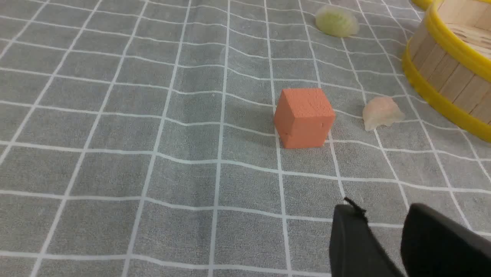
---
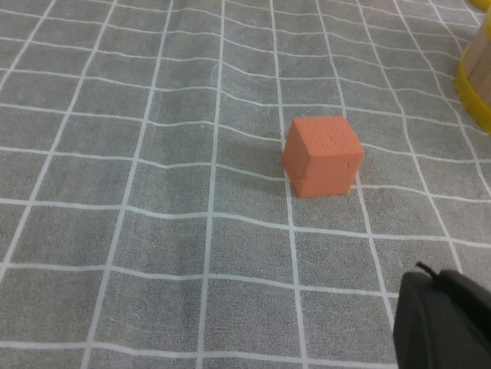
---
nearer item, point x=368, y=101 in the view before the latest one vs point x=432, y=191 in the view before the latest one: point x=432, y=191 in the view before the latest one
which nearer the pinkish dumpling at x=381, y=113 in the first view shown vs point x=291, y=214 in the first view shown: point x=291, y=214 in the first view shown
